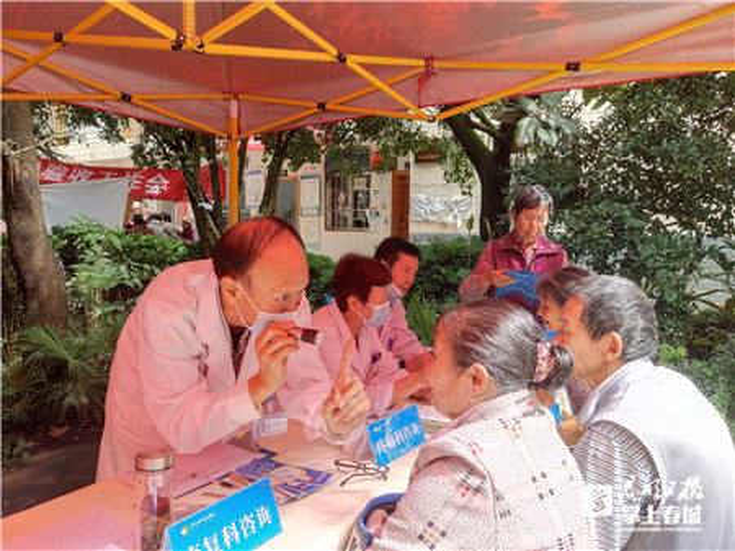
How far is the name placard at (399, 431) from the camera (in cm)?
161.0
